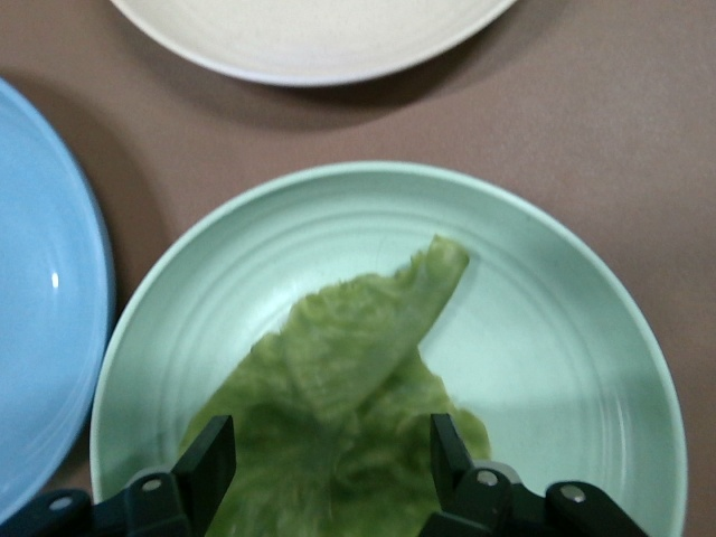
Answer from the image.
If I'm looking through this camera, how far away is the mint green plate at pixel (x=559, y=302), in inches? Tell me briefly.
The mint green plate at pixel (x=559, y=302) lies at roughly 5.9 inches from the camera.
Quick one: depth of the spot at pixel (x=280, y=74), in inches? Tell me briefly.
The spot at pixel (x=280, y=74) sits 5.9 inches from the camera.
Could you estimate how far the lettuce at pixel (x=336, y=414) is from the camera, in inches? Tell me briefly.
The estimated depth of the lettuce at pixel (x=336, y=414) from the camera is 5.9 inches.
What's the depth to the spot at pixel (x=444, y=92), in inches? Tell me briefly.
The depth of the spot at pixel (x=444, y=92) is 6.6 inches.
What is the depth value of the spot at pixel (x=256, y=290), in inches? Tell me briefly.
In this image, the depth of the spot at pixel (x=256, y=290) is roughly 6.5 inches.
Estimate depth: the spot at pixel (x=515, y=299). Measure in inches. Tell me briefly.
The spot at pixel (x=515, y=299) is at a depth of 6.1 inches.
